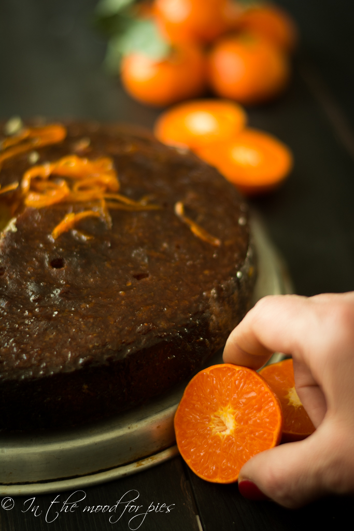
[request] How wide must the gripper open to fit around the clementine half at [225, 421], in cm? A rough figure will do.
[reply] 5 centimetres, roughly.
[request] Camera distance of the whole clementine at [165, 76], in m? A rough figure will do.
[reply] Looks like 0.52 metres.
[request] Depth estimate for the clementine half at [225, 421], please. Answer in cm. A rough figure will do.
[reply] I'd say 27 centimetres.
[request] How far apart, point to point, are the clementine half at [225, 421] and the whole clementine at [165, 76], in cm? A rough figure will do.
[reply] It comes to 32 centimetres.
